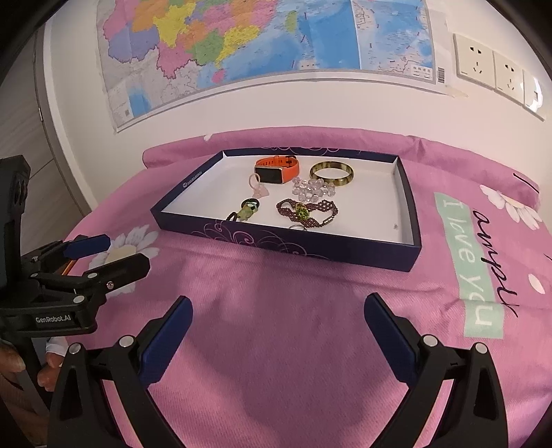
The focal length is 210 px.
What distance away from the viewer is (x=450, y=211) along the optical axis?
0.19 meters

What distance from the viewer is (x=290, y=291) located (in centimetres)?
16.3

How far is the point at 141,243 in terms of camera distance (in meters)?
0.24

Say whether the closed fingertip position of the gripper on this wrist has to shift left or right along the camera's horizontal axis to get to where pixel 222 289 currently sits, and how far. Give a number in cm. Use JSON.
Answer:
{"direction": "left", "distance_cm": 4.8}

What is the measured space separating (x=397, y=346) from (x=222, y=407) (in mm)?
111

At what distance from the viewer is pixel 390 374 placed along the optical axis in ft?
0.33

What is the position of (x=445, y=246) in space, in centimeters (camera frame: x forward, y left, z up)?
(16.4, -17.0, -0.8)

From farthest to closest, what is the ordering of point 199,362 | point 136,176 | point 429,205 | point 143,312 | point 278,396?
1. point 136,176
2. point 429,205
3. point 143,312
4. point 199,362
5. point 278,396

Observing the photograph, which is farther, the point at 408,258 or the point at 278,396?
the point at 408,258

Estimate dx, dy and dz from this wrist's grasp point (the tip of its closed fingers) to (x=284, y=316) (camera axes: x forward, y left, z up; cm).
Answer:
(1.9, -0.4, -2.1)

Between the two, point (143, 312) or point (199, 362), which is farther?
point (143, 312)

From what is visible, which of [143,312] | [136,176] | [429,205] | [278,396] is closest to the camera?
[278,396]

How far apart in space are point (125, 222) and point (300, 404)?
0.35 metres

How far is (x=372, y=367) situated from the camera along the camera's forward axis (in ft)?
0.35

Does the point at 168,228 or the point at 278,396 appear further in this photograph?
the point at 168,228

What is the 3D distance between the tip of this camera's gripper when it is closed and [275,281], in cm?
4.3

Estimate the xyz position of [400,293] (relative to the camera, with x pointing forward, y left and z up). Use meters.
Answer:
(0.143, -0.097, -0.043)

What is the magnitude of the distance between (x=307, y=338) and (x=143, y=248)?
22.0 cm

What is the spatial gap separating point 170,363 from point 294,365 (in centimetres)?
9.3

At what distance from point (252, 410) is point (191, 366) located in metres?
0.06

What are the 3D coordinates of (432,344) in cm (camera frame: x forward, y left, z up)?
(5.7, -5.9, -4.0)

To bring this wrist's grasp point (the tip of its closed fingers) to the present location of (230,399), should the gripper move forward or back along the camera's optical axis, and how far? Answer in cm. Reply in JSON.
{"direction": "back", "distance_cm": 2.4}

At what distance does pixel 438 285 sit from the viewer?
13.8cm

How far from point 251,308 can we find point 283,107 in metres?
0.36

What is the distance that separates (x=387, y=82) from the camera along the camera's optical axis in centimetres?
24.5

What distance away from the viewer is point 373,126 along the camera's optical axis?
1.014 ft

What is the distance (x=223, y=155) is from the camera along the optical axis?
35.4cm
